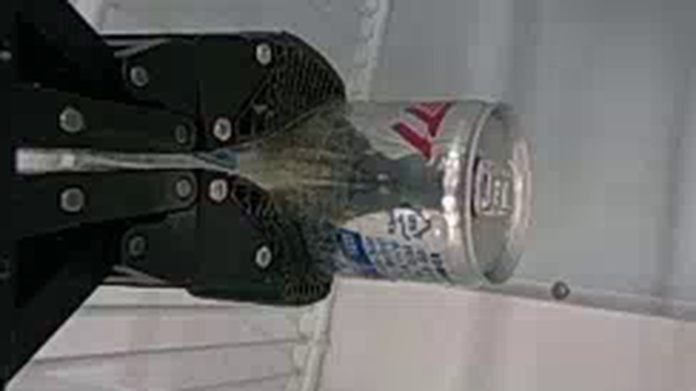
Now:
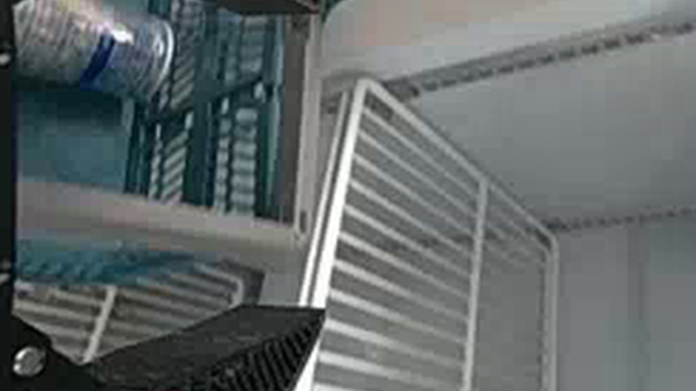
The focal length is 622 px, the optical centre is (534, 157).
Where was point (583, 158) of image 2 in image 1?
out of view
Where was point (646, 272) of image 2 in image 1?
[534, 41]
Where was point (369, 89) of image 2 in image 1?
out of view
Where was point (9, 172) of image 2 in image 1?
on the gripper
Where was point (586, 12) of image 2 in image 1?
out of view
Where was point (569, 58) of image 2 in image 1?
out of view
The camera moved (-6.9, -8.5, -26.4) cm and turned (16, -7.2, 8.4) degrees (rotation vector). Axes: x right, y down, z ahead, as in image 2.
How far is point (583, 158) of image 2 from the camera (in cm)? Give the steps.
Same point in image 1: out of view, so can't triangulate
Depth by eye ≈ 50.9 cm
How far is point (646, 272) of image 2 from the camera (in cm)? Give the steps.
Same point in image 1: (534, 41)
Lens distortion: small
Corrected for the turn = (534, 41) rotated by (-16, 7.2, -8.4) degrees = (608, 211)
Shift in y = 211 − 272 = -61 px
Pixels from centre = 211 − 157 = 54 px
Depth = (focal length × move down − pixels from centre × move ahead) ÷ shift = (622 × (-8.5) − 54 × (-26.4)) ÷ (-61) = (-5287 − (-1425.6)) ÷ (-61) = -3861.4 ÷ (-61) = 63.3 cm
